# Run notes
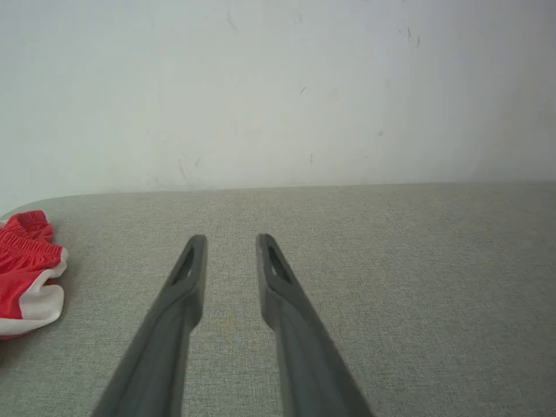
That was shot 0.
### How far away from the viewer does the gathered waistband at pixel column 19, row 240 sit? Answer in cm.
26.0 cm

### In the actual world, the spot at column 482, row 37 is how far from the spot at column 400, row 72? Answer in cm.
13.3 cm

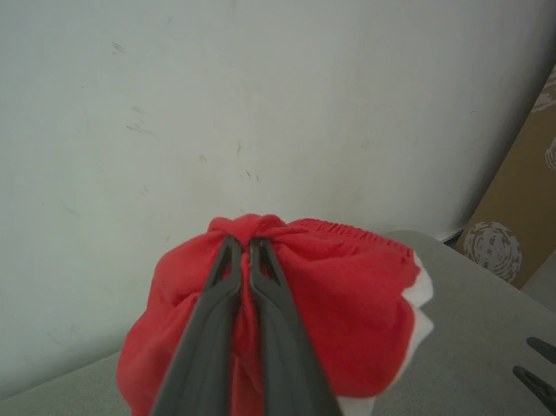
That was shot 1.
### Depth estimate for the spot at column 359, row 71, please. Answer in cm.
50.8 cm

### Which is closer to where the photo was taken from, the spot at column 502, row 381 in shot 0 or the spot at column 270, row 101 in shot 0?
The spot at column 502, row 381 in shot 0

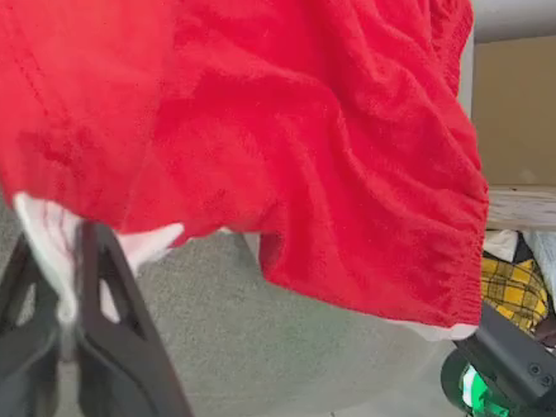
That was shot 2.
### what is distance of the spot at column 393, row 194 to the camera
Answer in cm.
27.5 cm

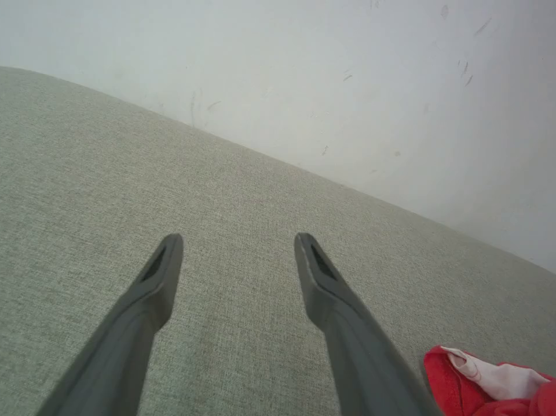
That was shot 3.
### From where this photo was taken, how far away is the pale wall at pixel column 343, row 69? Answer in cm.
47.6 cm

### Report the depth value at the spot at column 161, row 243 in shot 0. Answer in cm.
32.8 cm

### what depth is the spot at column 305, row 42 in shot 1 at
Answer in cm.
42.6 cm

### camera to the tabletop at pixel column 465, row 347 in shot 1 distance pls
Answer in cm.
46.1 cm

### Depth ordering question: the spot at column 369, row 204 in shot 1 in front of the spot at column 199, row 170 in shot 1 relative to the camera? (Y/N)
N

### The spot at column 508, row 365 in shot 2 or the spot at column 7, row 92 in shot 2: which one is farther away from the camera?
The spot at column 508, row 365 in shot 2

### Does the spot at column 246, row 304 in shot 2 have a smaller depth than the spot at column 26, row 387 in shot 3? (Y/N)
N

